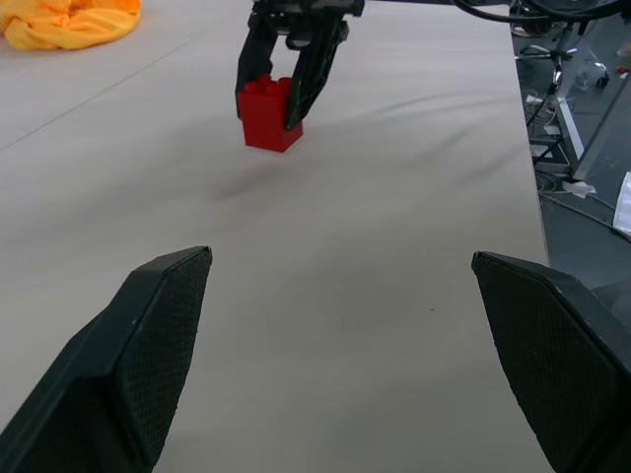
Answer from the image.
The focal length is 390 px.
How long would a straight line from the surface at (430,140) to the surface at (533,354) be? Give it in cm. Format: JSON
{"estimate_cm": 28}

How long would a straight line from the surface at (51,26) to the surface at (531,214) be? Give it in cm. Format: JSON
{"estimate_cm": 60}

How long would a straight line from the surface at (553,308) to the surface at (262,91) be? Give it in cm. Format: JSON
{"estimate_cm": 24}

